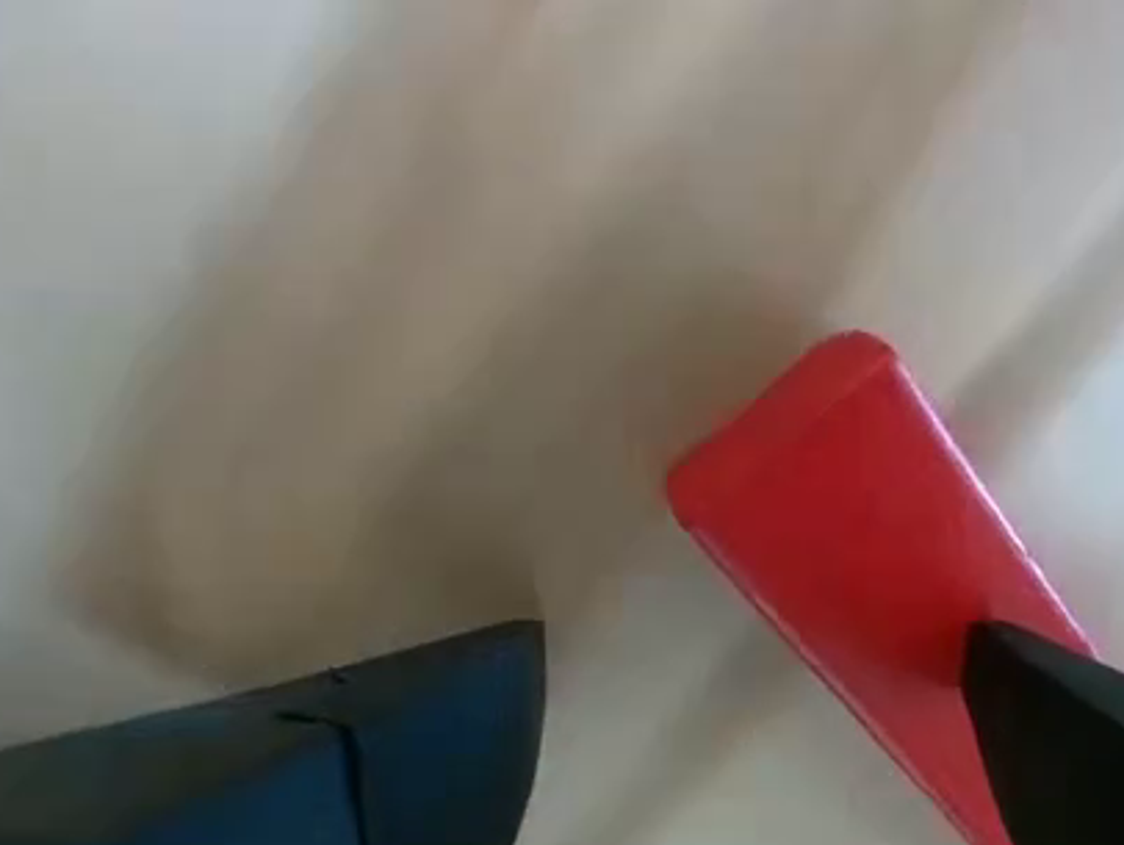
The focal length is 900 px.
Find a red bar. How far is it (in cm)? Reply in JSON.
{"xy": [876, 569], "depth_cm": 10.1}
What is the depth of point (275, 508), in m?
0.098
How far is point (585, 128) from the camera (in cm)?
9.0
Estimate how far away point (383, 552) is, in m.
0.102
